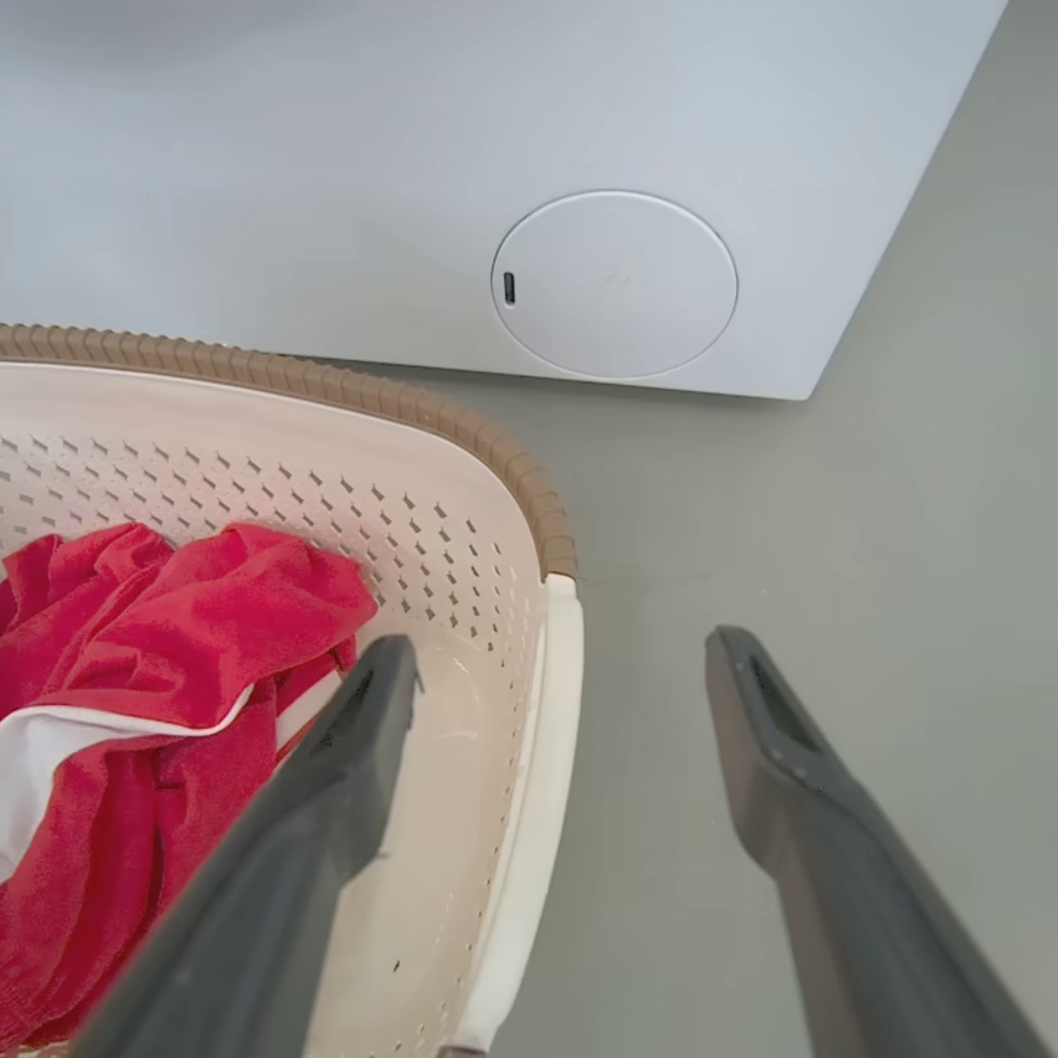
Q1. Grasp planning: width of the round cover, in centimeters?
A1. That'd be about 10.0cm.

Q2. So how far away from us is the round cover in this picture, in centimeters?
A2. Close to 28.9cm.

